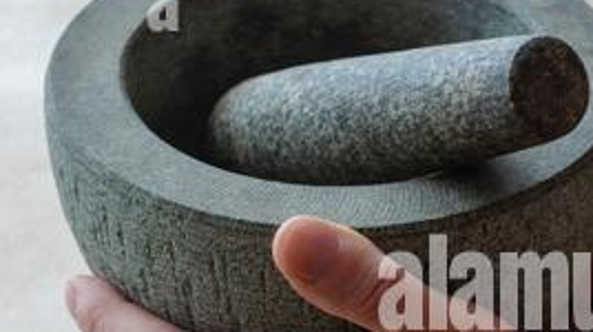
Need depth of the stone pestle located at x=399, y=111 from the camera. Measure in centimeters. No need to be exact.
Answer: about 77 cm
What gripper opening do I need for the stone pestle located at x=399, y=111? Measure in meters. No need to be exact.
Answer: about 0.04 m
